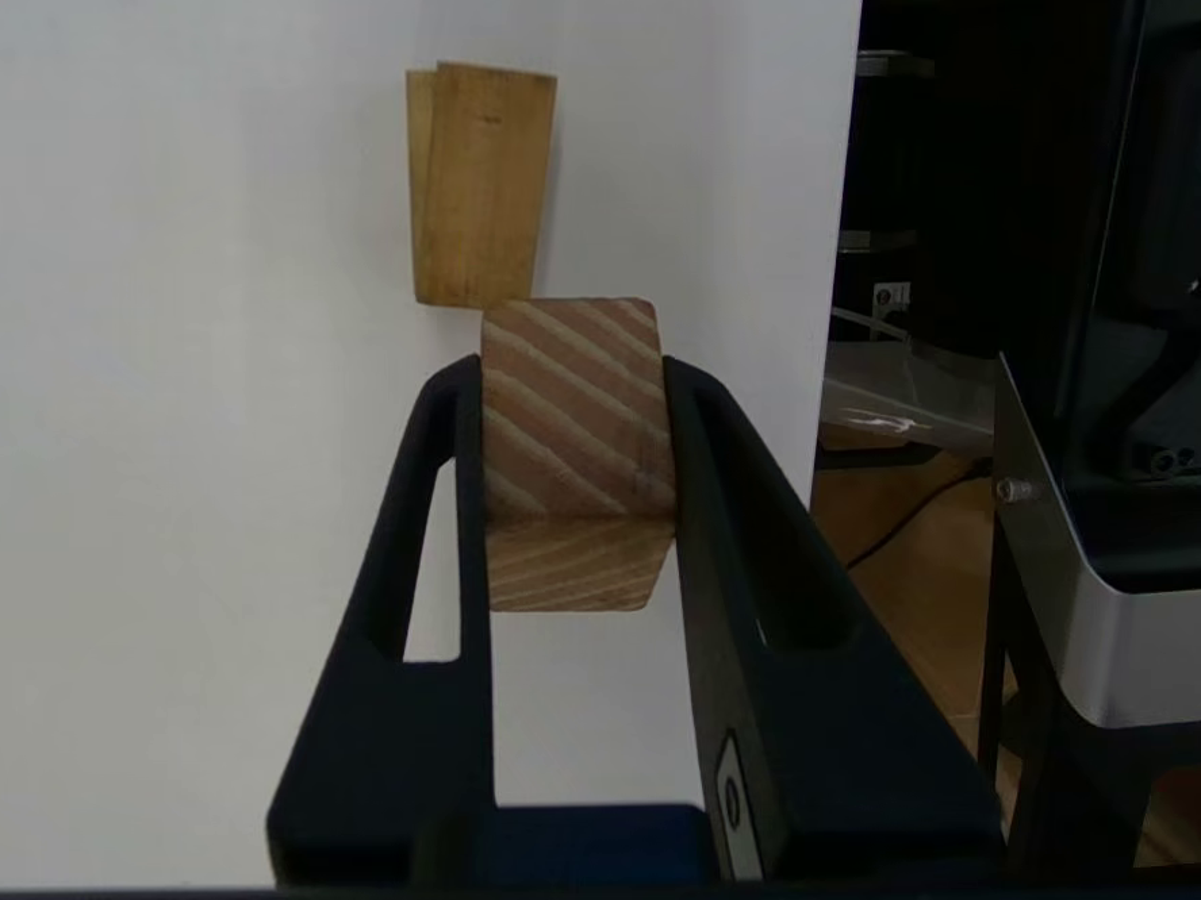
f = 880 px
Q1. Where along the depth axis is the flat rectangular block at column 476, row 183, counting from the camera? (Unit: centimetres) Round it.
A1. 23 centimetres.

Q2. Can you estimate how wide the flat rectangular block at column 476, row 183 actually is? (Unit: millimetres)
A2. 36 millimetres.

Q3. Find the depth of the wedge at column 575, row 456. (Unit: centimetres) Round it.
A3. 11 centimetres.

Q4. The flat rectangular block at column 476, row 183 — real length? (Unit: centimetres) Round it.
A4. 6 centimetres.

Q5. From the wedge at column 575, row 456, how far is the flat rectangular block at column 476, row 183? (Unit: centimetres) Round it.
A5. 13 centimetres.

